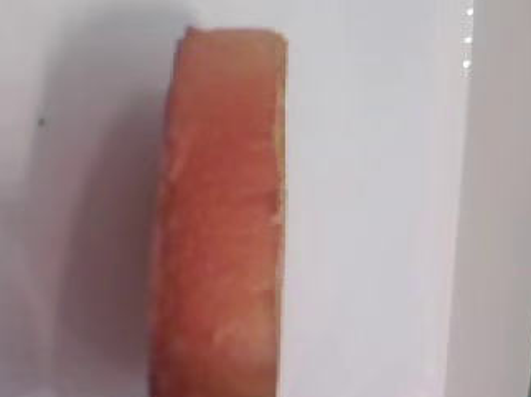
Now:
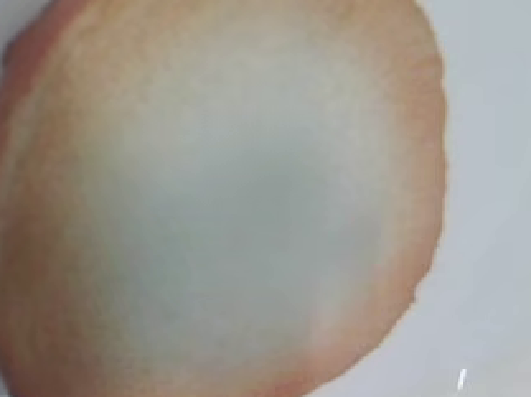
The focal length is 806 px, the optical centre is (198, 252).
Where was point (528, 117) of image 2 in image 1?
[338, 206]
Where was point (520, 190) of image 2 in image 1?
[342, 271]
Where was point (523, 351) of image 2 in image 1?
out of view
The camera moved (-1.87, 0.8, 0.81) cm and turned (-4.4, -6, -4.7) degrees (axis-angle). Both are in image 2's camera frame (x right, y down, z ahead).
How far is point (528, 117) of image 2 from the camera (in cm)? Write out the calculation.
Match in image 1: (338, 206)
Lens distortion: small
With the camera's turn undone = (338, 206) rotated by (4.4, 6, 4.7) degrees = (434, 157)
Parallax in x = 434 - 528 = -94 px
Pixels from centre = 434 - 198 = 236 px
Depth = (focal length * move right - pixels from centre * move ahead) / parallax = (806 * (-1.87) - 236 * 0.81) / (-94) = (-1507.22 - 191.16) / (-94) = -1698.38 / (-94) = 18.1 cm
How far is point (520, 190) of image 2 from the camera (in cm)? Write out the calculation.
Match in image 1: (342, 271)
Lens distortion: small
With the camera's turn undone = (342, 271) rotated by (4.4, 6, 4.7) degrees = (432, 224)
Parallax in x = 432 - 520 = -88 px
Pixels from centre = 432 - 198 = 234 px
Depth = (focal length * move right - pixels from centre * move ahead) / parallax = (806 * (-1.87) - 234 * 0.81) / (-88) = (-1507.22 - 189.54) / (-88) = -1696.76 / (-88) = 19.3 cm
